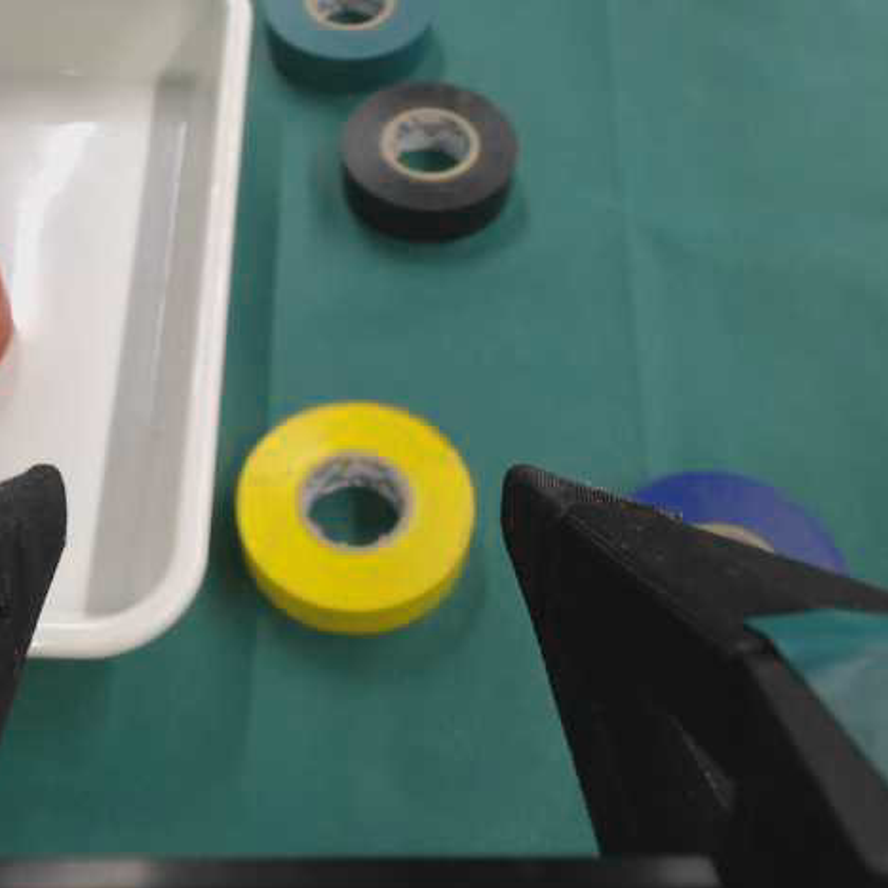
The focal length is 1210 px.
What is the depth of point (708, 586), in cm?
11.2
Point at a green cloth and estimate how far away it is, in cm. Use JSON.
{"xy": [843, 651], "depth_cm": 9.6}
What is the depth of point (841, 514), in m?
0.395
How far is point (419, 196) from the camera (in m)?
0.448
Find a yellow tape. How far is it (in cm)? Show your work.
Pixel: (335, 588)
Endpoints: (238, 519), (474, 519)
Span in pixels = 474 − 238 = 236 px
Actual span ≈ 7.4 cm
Depth = focal length × actual span / span in pixels = 1210 × 7.4 / 236 = 37.9 cm
